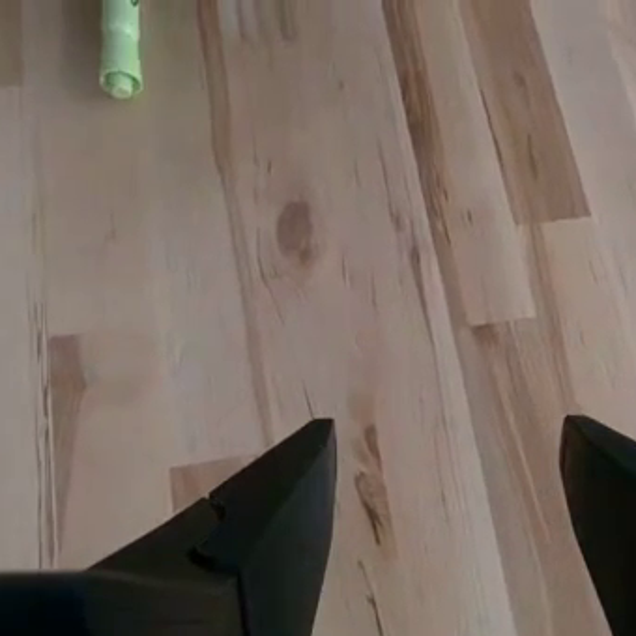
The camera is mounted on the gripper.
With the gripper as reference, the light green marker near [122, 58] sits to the left.
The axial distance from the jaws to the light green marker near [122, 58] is 21.8 centimetres.
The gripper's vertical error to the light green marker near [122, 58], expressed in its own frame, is 7.9 centimetres up.
